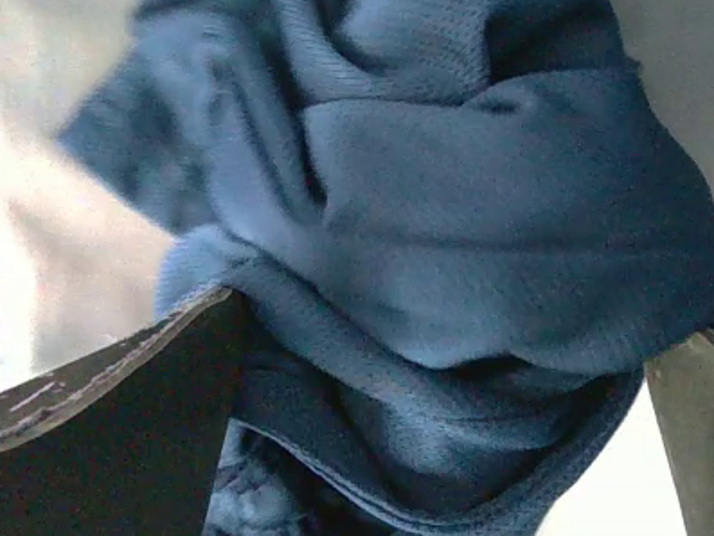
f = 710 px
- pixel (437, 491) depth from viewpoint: 12.5 centimeters
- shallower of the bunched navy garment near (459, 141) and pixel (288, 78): the bunched navy garment near (459, 141)
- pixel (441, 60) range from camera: 11.5 centimeters
